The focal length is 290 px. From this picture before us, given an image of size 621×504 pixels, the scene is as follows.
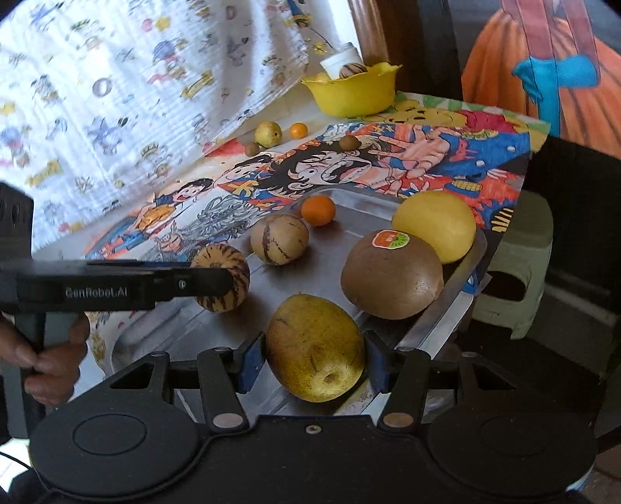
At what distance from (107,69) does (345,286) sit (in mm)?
490

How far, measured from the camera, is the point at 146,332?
23.1cm

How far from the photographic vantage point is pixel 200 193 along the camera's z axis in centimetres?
44.4

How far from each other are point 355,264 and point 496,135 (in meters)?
0.300

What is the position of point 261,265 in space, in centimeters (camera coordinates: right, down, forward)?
(-4.8, -0.1, 26.3)

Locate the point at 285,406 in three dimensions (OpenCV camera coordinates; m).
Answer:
(-0.017, 0.083, 0.159)

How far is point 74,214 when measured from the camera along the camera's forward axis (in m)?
0.365

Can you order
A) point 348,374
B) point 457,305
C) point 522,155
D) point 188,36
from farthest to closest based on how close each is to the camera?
1. point 188,36
2. point 522,155
3. point 457,305
4. point 348,374

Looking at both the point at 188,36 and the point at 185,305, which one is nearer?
the point at 185,305

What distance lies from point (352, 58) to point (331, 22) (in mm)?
235

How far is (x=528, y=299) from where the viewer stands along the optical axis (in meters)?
0.631

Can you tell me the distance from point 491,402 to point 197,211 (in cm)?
39.7

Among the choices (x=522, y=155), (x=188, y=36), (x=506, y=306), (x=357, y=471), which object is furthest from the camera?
(x=506, y=306)

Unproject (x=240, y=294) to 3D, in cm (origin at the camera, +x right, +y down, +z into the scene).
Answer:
(-5.2, 1.9, 20.1)

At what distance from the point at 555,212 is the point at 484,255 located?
0.785 meters

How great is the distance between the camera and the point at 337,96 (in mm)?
492

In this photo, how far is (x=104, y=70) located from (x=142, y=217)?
273 millimetres

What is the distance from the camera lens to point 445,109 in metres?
0.488

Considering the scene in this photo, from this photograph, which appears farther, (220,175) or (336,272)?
(220,175)

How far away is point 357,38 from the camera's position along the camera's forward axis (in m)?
0.550

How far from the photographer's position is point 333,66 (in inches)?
18.54

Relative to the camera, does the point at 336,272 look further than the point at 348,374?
Yes

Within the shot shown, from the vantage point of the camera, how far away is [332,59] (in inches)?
18.16
